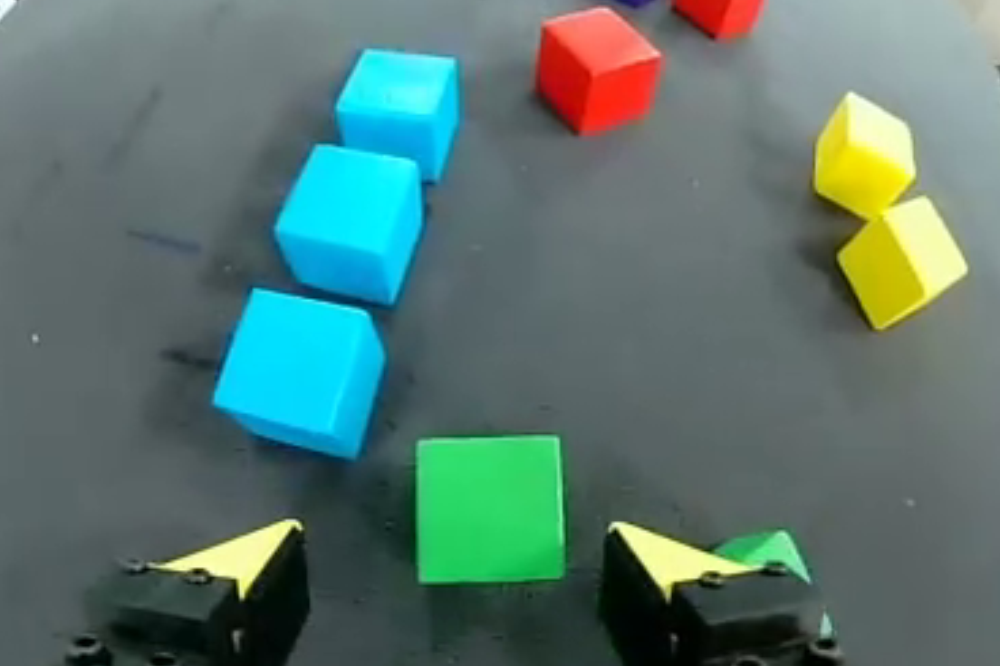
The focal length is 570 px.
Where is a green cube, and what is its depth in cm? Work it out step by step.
Pixel: (490, 501)
Endpoints: (418, 512), (562, 507)
Apparent span = √((562 − 418)² + (512 − 507)²) = 144 px
Actual span ≈ 2.9 cm
Depth = focal length × actual span / apparent span = 570 × 2.9 / 144 = 11.5 cm
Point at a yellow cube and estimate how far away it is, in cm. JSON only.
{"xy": [900, 262], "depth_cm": 13.7}
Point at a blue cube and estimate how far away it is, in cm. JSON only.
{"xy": [351, 216], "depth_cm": 14.2}
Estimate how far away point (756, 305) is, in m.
0.160
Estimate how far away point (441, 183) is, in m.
0.182
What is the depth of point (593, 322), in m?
0.159
